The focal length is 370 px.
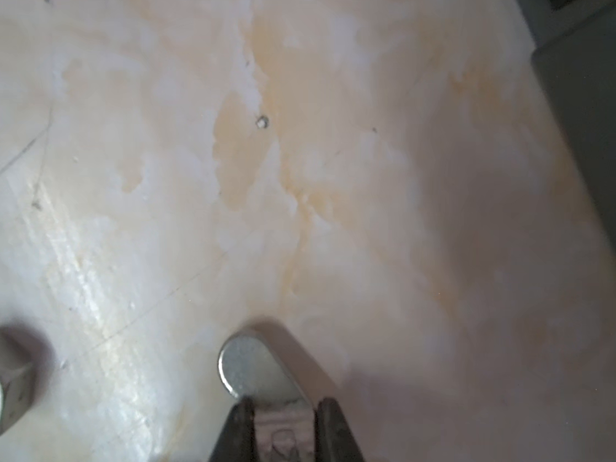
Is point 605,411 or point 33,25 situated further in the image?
point 605,411

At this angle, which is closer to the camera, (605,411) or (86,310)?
(86,310)

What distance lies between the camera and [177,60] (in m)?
0.10

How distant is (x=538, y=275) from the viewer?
0.12 metres

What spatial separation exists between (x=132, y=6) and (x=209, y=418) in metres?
0.11

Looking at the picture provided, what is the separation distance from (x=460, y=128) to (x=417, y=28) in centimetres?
3.0

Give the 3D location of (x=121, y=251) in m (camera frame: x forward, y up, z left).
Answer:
(0.101, -0.005, 0.052)

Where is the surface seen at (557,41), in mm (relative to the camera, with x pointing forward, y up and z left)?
(98, 46, -64)

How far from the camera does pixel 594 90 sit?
0.10m

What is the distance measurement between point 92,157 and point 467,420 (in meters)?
0.13

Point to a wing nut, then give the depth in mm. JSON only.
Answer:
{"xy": [247, 365], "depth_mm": 103}

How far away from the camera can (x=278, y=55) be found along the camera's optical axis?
0.10 metres

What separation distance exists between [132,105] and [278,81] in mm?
41

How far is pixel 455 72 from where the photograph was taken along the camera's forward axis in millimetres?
110

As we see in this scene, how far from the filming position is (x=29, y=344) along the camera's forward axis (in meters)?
0.10

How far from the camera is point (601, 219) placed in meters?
0.11

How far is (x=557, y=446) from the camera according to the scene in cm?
12.1
